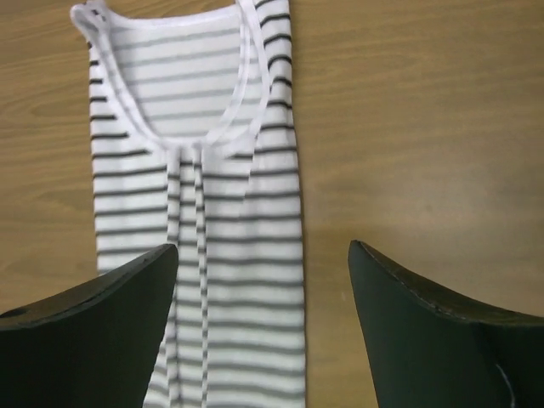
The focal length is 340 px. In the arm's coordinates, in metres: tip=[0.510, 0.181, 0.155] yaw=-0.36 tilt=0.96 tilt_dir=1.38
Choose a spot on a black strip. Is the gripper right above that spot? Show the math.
Black strip: pixel (278, 37)
Going straight down, the gripper lands at: (305, 240)
Gap right in the image: about -0.015 m
Gap up in the image: about 0.161 m
Image right, in the arm's axes = (cos(yaw), sin(yaw)) = (cos(-0.36), sin(-0.36)) = (0.936, -0.352)
Image up, in the arm's axes = (-sin(yaw), cos(yaw)) = (0.352, 0.936)
Move = gap right * image right + gap up * image up = -0.015 * (0.936, -0.352) + 0.161 * (0.352, 0.936) = (0.043, 0.156) m
Goal = tip + move = (0.510, 0.181) + (0.043, 0.156) = (0.553, 0.337) m
Length of the move = sqrt(0.043^2 + 0.156^2) = 0.162 m
Lined up (within 0.02 m)? 0.162 >= 0.02, so no
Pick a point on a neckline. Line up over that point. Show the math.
Neckline: pixel (104, 19)
Going straight down, the gripper lands at: (305, 240)
Gap right in the image: about -0.181 m
Gap up in the image: about 0.206 m
Image right, in the arm's axes = (cos(yaw), sin(yaw)) = (cos(-0.36), sin(-0.36)) = (0.936, -0.352)
Image up, in the arm's axes = (-sin(yaw), cos(yaw)) = (0.352, 0.936)
Move = gap right * image right + gap up * image up = -0.181 * (0.936, -0.352) + 0.206 * (0.352, 0.936) = (-0.097, 0.257) m
Goal = tip + move = (0.510, 0.181) + (-0.097, 0.257) = (0.413, 0.438) m
Length of the move = sqrt((-0.097)^2 + 0.257^2) = 0.275 m
Already lined up (within 0.02 m)? 0.275 >= 0.02, so no
